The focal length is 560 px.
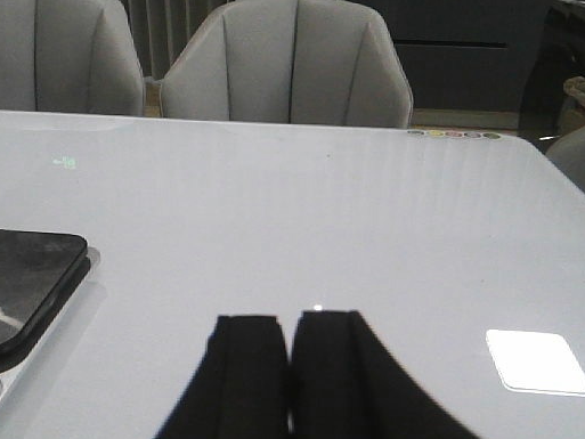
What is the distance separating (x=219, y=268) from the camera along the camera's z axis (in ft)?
1.619

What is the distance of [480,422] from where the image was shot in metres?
0.351

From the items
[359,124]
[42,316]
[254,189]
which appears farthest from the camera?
[359,124]

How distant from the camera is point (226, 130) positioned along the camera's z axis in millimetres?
843

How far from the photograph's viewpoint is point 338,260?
514 millimetres

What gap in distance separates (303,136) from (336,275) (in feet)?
1.241

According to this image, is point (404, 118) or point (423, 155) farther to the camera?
point (404, 118)

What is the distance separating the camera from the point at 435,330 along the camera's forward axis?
1.410 feet

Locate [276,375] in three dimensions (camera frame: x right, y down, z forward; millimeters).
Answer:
(-3, 25, 92)

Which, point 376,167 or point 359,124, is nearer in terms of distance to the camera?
point 376,167

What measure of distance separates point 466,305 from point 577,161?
0.397 meters

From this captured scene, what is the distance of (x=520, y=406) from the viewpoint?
0.364 m

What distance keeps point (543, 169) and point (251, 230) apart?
417mm

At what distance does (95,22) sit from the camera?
1.101m

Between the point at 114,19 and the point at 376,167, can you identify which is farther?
the point at 114,19

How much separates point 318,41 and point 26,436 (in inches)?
37.46

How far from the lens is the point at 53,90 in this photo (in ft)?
3.771

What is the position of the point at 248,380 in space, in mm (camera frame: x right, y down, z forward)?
(-7, 25, 89)

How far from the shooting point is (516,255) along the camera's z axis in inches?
21.09

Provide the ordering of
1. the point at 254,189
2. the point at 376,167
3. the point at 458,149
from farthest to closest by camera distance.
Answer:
the point at 458,149 → the point at 376,167 → the point at 254,189

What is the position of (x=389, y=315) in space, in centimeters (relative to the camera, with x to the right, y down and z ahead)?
(7.5, 7.4, 44.3)

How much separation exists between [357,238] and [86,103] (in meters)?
0.793

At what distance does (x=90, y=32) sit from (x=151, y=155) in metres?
0.514
